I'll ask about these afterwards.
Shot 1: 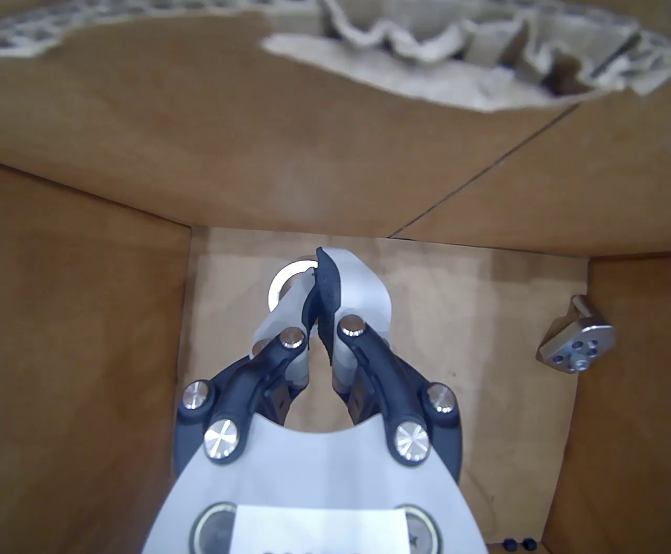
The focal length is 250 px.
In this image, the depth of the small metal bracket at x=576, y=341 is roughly 141 mm.
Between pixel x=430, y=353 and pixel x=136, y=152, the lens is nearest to pixel x=136, y=152.
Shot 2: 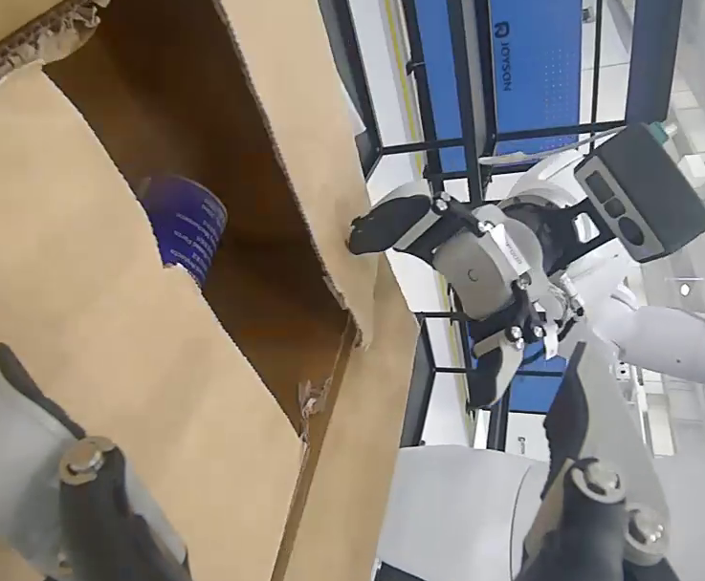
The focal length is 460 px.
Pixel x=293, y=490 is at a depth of 244 mm.
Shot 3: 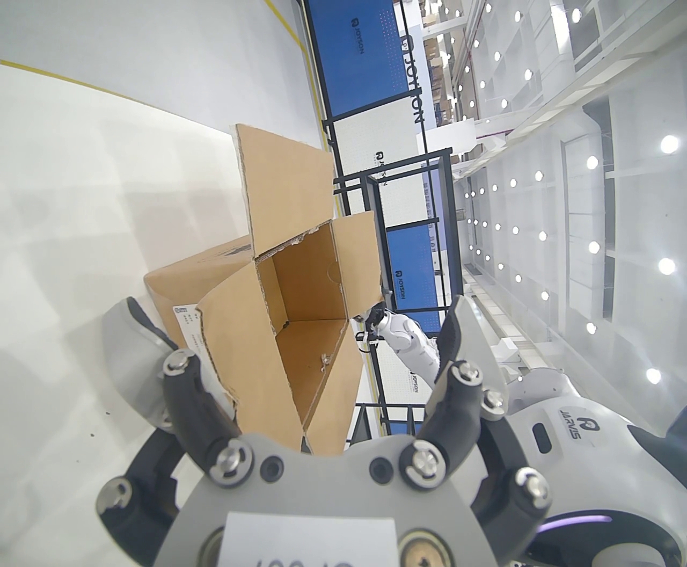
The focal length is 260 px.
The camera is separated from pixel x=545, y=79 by 3382 mm.
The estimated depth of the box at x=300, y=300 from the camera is 608 mm.
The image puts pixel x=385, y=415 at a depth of 3483 mm.
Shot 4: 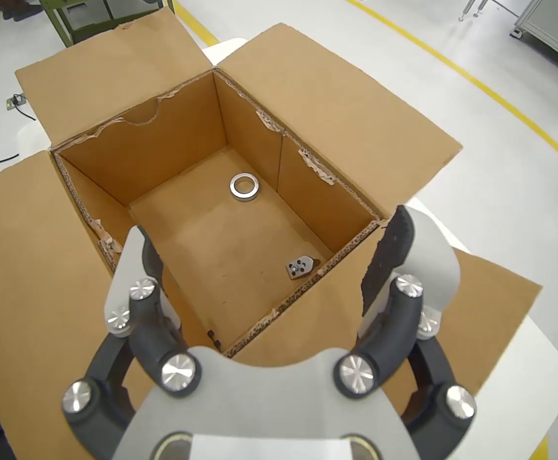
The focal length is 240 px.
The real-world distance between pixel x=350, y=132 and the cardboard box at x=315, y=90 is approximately 72 mm.
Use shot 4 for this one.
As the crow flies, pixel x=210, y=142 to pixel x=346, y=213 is 278 mm.
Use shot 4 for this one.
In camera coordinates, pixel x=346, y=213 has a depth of 275 mm.
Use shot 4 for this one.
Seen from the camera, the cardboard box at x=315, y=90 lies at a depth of 268 mm.
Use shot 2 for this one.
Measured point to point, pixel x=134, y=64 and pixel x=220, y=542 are 298 mm apart.
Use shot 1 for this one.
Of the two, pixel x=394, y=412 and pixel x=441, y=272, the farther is pixel x=441, y=272.
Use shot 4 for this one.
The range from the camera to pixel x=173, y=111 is 309 mm.
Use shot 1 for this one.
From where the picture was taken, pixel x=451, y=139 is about 47 mm away.
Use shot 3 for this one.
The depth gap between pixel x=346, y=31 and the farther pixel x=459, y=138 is 1309 mm.
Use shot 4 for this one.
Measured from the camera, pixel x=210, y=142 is 406 mm away.
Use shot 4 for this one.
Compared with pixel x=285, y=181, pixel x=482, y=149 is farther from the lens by 960 mm.
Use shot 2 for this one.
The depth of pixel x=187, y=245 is 290 mm.
